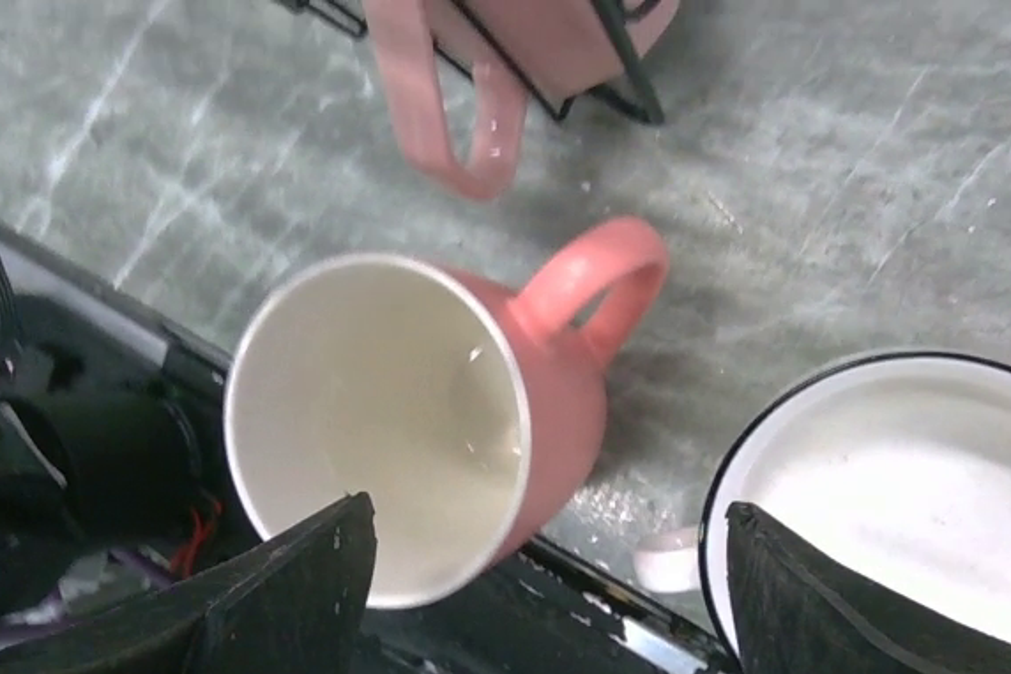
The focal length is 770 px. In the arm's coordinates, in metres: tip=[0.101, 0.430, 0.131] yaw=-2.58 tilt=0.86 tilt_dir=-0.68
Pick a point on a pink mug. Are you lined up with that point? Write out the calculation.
Pink mug: at (418, 388)
Where the gripper would land if lowered vertically: (682, 452)
Error right in the image: about -0.078 m
Error up in the image: about 0.022 m
Image right, in the arm's axes = (cos(yaw), sin(yaw)) = (cos(-2.58), sin(-2.58)) = (-0.846, -0.533)
Image up, in the arm's axes = (-sin(yaw), cos(yaw)) = (0.533, -0.846)
Move = error right * image right + error up * image up = -0.078 * (-0.846, -0.533) + 0.022 * (0.533, -0.846) = (0.078, 0.023) m
New position = tip + move = (0.101, 0.430) + (0.078, 0.023) = (0.179, 0.453) m
Length of the move = sqrt(0.078^2 + 0.023^2) = 0.081 m
Lined up (within 0.02 m)? 0.081 >= 0.02, so no
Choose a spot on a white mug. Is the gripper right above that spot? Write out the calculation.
White mug: at (927, 460)
Where the gripper would land if lowered vertically: (682, 452)
Error right in the image: about 0.076 m
Error up in the image: about 0.001 m
Image right, in the arm's axes = (cos(yaw), sin(yaw)) = (cos(-2.58), sin(-2.58)) = (-0.846, -0.533)
Image up, in the arm's axes = (-sin(yaw), cos(yaw)) = (0.533, -0.846)
Move = error right * image right + error up * image up = 0.076 * (-0.846, -0.533) + 0.001 * (0.533, -0.846) = (-0.064, -0.041) m
New position = tip + move = (0.101, 0.430) + (-0.064, -0.041) = (0.037, 0.389) m
Length of the move = sqrt((-0.064)^2 + (-0.041)^2) = 0.076 m
Lined up (within 0.02 m)? 0.076 >= 0.02, so no
